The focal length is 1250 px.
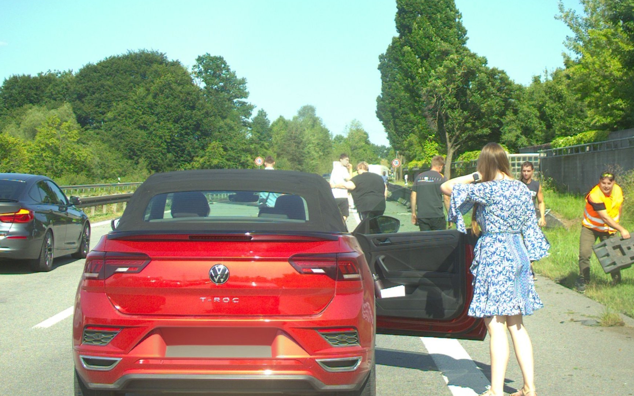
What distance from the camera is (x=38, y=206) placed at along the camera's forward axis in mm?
17863

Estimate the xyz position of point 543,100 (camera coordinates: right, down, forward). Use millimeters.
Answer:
(9333, -3984, 51708)

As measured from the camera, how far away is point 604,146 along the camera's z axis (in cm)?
3695

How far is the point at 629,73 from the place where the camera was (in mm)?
37966

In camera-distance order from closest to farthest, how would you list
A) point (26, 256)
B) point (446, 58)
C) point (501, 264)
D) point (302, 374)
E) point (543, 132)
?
point (302, 374) < point (501, 264) < point (26, 256) < point (543, 132) < point (446, 58)

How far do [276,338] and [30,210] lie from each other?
38.5ft

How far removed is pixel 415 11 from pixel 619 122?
86.2 feet

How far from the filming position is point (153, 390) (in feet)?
22.9

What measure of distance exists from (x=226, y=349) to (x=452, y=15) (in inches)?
2290

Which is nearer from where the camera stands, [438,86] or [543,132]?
[543,132]

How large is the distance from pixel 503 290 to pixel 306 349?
177cm

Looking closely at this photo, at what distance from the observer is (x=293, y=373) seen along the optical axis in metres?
6.80

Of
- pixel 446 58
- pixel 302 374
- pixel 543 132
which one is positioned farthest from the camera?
pixel 446 58

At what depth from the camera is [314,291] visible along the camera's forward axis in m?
6.93

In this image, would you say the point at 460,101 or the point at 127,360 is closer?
the point at 127,360

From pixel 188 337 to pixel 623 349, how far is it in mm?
5334

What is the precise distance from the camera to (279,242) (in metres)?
6.95

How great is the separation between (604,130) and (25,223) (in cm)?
2340

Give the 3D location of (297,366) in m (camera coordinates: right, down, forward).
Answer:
(-0.10, 0.91, 6.85)

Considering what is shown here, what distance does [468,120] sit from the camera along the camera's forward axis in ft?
177

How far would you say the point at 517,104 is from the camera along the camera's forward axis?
53.7 m

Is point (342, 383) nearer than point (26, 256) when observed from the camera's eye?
Yes

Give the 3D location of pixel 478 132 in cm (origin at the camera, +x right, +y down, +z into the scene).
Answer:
(699, -280, 5429)
